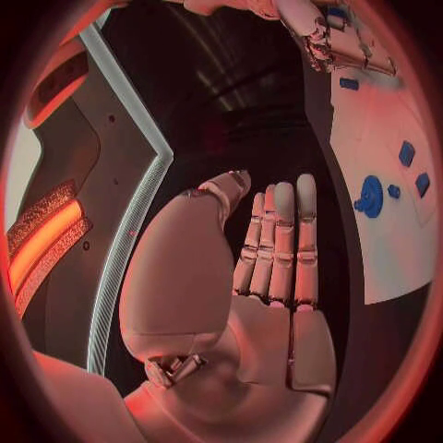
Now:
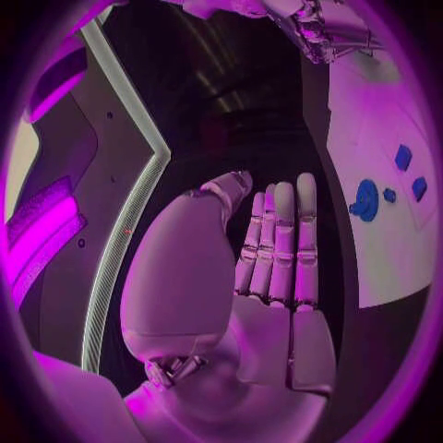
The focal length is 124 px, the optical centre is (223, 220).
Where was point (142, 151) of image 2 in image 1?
[144, 153]
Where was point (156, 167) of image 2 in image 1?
[159, 168]
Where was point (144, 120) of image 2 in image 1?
[145, 122]
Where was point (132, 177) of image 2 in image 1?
[135, 179]
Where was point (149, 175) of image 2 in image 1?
[151, 177]
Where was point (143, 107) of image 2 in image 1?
[144, 109]
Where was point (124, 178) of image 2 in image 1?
[127, 180]
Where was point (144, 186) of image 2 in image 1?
[147, 188]
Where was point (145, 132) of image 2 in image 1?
[147, 134]
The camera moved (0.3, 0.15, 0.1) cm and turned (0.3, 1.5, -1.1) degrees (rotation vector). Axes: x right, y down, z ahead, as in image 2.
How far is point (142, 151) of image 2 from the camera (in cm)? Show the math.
In image 1: (144, 153)
Lens distortion: too large to triangulate
Depth by eye ~ 117.2 cm
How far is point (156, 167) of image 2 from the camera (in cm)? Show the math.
In image 1: (159, 168)
Lens distortion: too large to triangulate
Depth by eye ~ 135.9 cm
